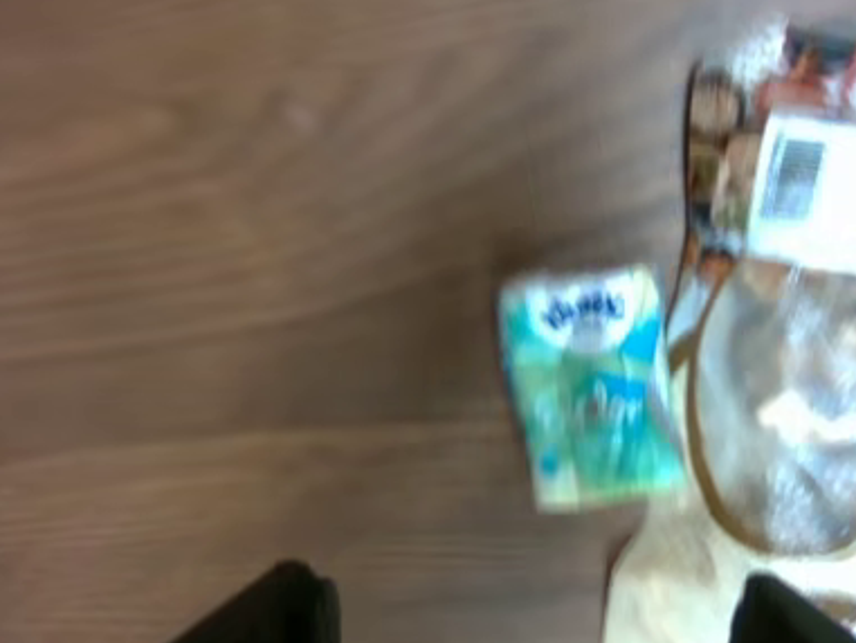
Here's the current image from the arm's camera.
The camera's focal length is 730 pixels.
Query: Is the pale green packet positioned less than 260mm from the arm's fingertips? True or false?
Result: True
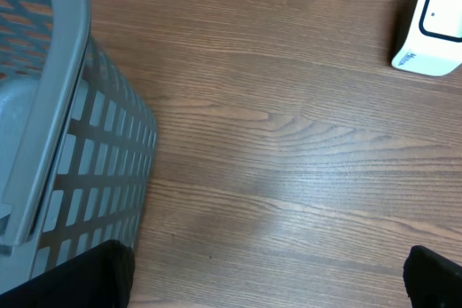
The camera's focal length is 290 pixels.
Query: Is the grey basket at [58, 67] positioned less than 300mm from the arm's fingertips? True or false?
Result: True
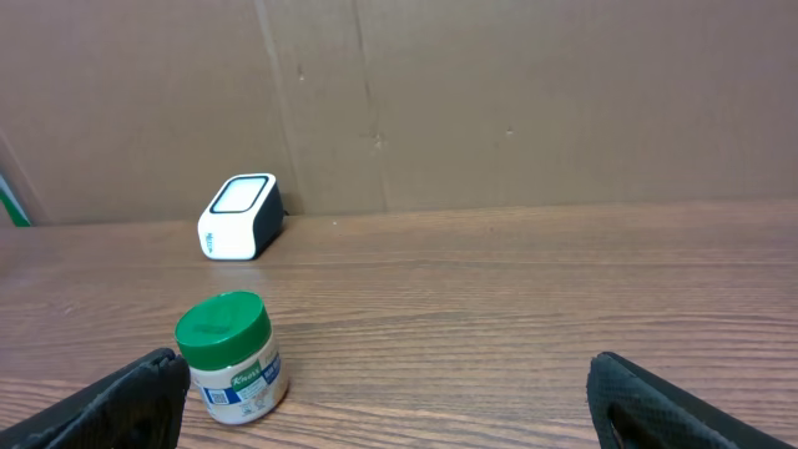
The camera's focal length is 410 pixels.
Query: Is the green-lidded jar positioned less than 120mm from the arm's fingertips? True or false?
Result: False
